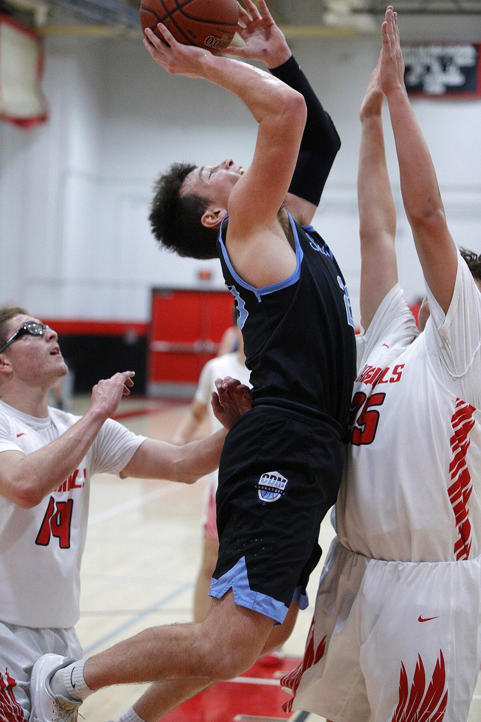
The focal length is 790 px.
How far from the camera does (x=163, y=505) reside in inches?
346

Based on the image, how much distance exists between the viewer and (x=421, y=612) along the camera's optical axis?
2.47m

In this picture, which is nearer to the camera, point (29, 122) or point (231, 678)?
point (231, 678)

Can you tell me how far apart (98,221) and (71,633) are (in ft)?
55.6

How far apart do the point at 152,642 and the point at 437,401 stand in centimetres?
118

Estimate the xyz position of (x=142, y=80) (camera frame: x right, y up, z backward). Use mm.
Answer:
(-2308, 6620, -18719)

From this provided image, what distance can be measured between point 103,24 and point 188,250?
15.7 m

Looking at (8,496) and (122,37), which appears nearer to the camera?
(8,496)

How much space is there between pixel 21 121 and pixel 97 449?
1539 cm

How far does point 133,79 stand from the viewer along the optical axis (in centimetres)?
1877

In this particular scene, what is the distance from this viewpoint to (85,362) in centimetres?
1872

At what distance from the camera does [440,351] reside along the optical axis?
257 centimetres

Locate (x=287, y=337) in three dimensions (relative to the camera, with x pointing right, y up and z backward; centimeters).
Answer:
(15, 7, -252)

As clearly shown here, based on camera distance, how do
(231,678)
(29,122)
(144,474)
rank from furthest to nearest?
1. (29,122)
2. (144,474)
3. (231,678)

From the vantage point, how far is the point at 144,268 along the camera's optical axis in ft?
62.4

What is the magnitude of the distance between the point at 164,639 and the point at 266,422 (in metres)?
0.74

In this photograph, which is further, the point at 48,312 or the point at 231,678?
the point at 48,312

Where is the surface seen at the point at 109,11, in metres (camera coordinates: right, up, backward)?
(-2.59, 6.91, -15.67)

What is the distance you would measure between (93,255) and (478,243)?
8.96m

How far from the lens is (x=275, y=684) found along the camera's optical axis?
429 cm

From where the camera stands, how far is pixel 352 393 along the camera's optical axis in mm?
2805

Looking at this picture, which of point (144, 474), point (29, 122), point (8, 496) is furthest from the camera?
point (29, 122)

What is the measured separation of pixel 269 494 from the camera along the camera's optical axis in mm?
2410
